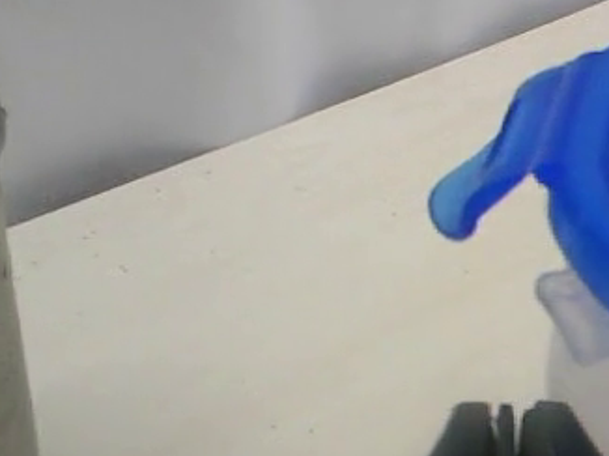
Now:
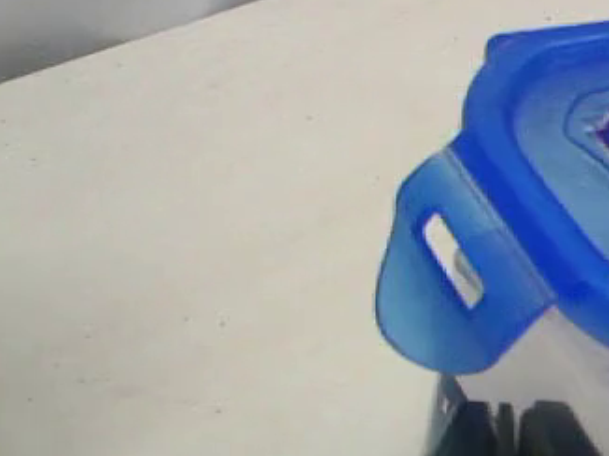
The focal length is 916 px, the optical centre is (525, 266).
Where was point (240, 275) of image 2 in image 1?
[327, 379]
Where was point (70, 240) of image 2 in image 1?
[157, 349]
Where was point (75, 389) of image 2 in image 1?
out of view
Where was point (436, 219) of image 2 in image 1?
moved
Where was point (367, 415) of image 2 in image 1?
out of view
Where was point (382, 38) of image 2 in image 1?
[464, 131]
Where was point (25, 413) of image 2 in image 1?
out of view
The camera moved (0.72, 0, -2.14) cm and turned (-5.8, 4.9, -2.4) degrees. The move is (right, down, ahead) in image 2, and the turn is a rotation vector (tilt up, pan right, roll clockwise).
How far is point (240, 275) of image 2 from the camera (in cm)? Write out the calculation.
Match in image 1: (327, 379)
Lens distortion: small
Without the rotation = (327, 379) rotated by (5.8, -4.9, 2.4) degrees = (242, 277)
Disparity in x = 242 − 240 = 2 px, too small to triangulate
Estimated depth ≈ 34.5 cm
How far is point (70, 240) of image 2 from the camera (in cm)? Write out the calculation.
Match in image 1: (157, 349)
Lens distortion: small
Without the rotation = (157, 349) rotated by (5.8, -4.9, 2.4) degrees = (63, 240)
Disparity in x = 63 − 70 = -7 px, too small to triangulate
Estimated depth ≈ 34.2 cm
